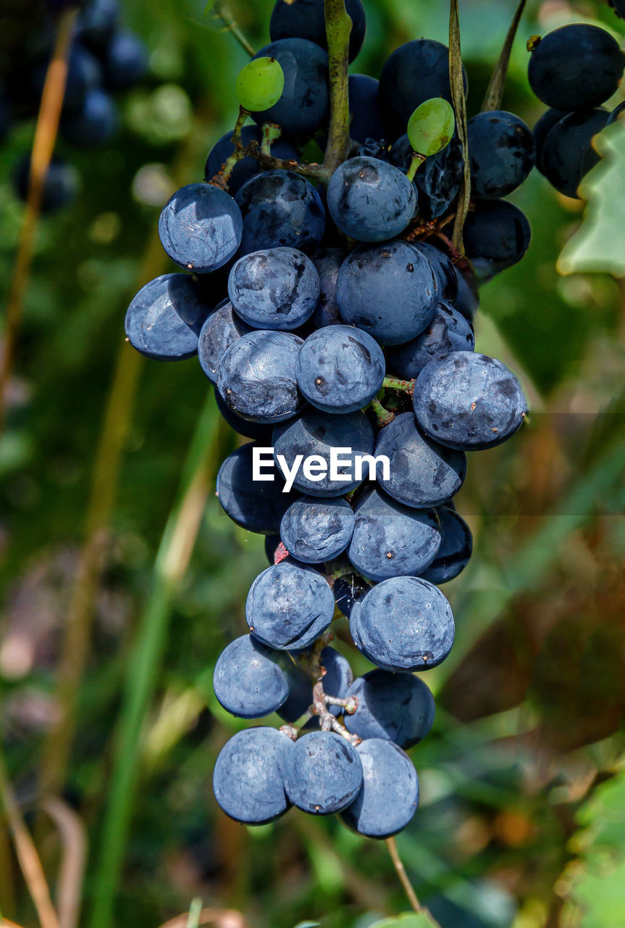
Prompt: Checking: how far is the dark blue grape at column 468, row 401 from my camera right now (mm)? Tell me briefly.
Response: Somewhere near 176 mm.

Prompt: Grasp planning: width of the dark blue grape at column 468, row 401 (mm)? Tell me briefly.
Response: Around 16 mm, I'd say.

Prompt: How far is the green unripe grape at column 431, row 126 located from the dark blue grape at column 468, row 401 (mm)? Tell me briefly.
Response: 46 mm or so.

